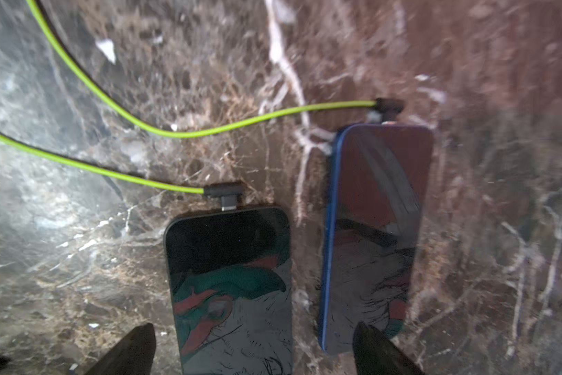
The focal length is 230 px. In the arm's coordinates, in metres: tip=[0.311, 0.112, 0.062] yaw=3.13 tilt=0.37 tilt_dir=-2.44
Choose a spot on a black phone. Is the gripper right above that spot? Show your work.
Black phone: at (231, 279)
Going straight down, the gripper lands at: (231, 281)
Offset right in the picture ~ 0.000 m
Offset up in the picture ~ 0.001 m
Picture right, in the arm's axes = (cos(yaw), sin(yaw)) = (cos(3.13), sin(3.13)) = (-1.000, 0.012)
Picture up, in the arm's axes = (-sin(yaw), cos(yaw)) = (-0.012, -1.000)
Move = offset right * picture right + offset up * picture up = 0.000 * (-1.000, 0.012) + 0.001 * (-0.012, -1.000) = (0.000, -0.001) m
Target = tip + move = (0.311, 0.112) + (0.000, -0.001) = (0.311, 0.111) m
Length of the move = sqrt(0.000**2 + (-0.001)**2) = 0.001 m
Lined up (within 0.02 m)? 0.001 < 0.02, so yes
